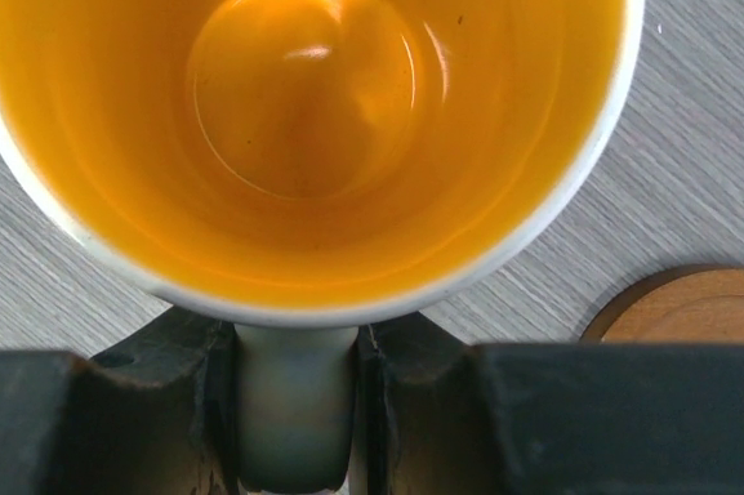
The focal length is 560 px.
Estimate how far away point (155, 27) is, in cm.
12.8
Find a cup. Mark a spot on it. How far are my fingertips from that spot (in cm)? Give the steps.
Where the fingertips would meet: at (298, 260), depth ≈ 14.9 cm
Cup: at (298, 68), depth ≈ 16.7 cm
Forward = object depth − fingertip depth = 16.7 − 14.9 = 1.8 cm
Right of the fingertips ≈ 0.0 cm
Down from the fingertips ≈ -5.5 cm
Total distance = √(forward² + right² + down²) = √(1.8² + 0.0² + (-5.5)²) = 5.8 cm
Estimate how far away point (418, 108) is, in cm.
15.7
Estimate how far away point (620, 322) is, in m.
0.20
